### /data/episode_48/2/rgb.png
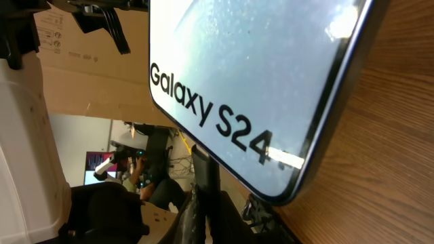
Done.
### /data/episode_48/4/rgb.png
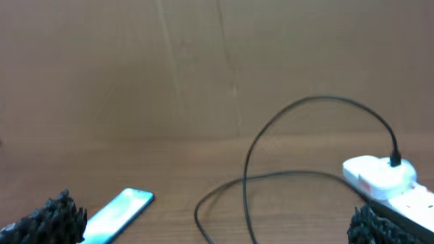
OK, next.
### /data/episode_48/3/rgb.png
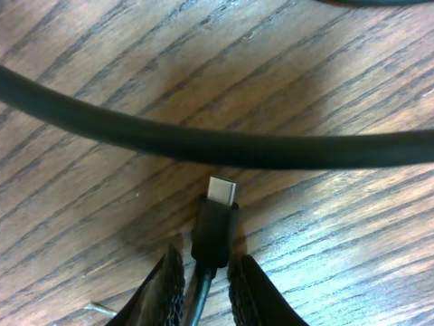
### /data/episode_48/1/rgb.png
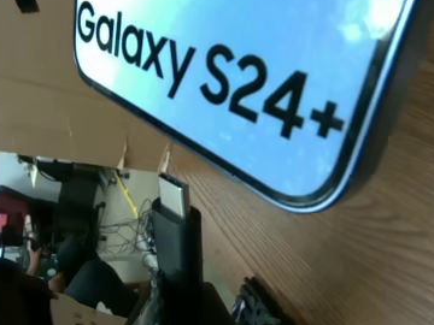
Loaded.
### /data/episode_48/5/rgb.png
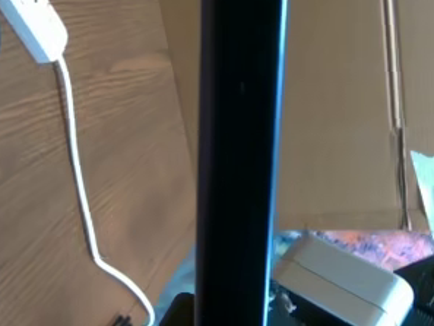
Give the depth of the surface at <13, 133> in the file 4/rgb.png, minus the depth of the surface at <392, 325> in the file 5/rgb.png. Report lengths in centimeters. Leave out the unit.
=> 76.9
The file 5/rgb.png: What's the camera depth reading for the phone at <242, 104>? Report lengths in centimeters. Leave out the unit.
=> 5.6
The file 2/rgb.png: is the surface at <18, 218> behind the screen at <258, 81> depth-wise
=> Yep
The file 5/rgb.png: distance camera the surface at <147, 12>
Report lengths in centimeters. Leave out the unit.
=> 90.7
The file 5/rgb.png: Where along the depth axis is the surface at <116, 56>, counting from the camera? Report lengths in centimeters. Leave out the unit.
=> 79.2
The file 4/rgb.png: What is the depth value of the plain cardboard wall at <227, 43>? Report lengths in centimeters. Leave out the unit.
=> 60.8
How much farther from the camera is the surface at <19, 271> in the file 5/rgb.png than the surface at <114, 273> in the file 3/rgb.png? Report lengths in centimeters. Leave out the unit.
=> 45.6
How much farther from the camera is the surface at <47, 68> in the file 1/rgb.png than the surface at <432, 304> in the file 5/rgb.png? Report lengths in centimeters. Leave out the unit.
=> 58.5
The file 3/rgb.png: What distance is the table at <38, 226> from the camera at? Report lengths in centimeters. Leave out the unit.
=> 9.6
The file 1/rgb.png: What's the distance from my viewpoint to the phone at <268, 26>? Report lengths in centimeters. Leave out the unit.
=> 5.2
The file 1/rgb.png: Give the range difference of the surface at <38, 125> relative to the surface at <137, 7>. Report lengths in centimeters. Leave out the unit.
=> 70.2
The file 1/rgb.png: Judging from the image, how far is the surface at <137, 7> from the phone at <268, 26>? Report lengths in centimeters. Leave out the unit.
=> 3.1
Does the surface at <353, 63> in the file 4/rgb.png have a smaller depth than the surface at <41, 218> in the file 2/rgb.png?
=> Nope
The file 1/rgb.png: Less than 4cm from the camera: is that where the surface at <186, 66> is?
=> Nope
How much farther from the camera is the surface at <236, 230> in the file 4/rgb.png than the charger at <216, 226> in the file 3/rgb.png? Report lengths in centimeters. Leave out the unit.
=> 32.3
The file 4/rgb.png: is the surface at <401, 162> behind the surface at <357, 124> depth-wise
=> Nope
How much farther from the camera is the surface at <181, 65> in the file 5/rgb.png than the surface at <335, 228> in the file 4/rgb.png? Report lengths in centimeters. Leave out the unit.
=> 62.8
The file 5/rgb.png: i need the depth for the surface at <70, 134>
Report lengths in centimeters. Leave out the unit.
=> 65.6
